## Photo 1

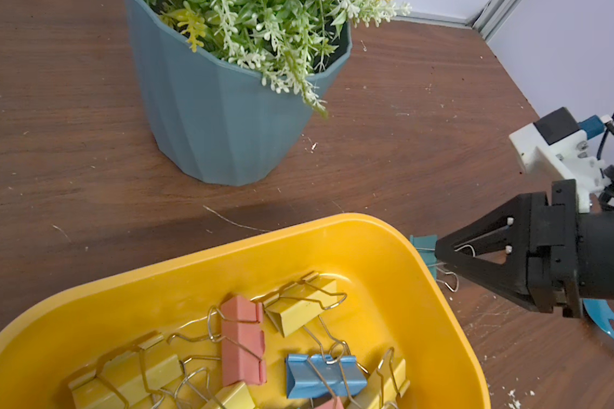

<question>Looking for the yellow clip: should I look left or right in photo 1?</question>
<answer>left</answer>
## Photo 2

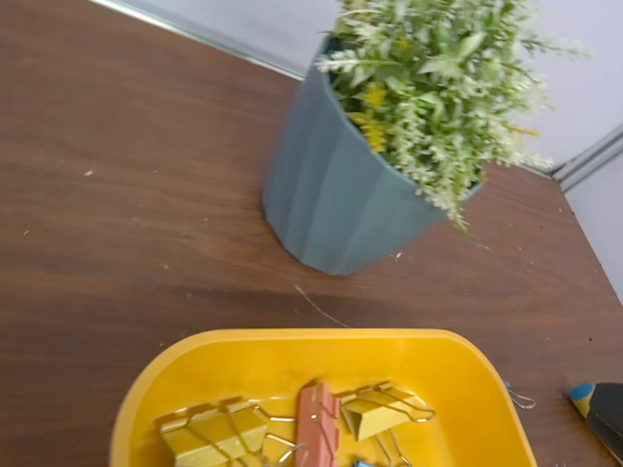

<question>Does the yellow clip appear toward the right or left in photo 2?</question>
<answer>left</answer>
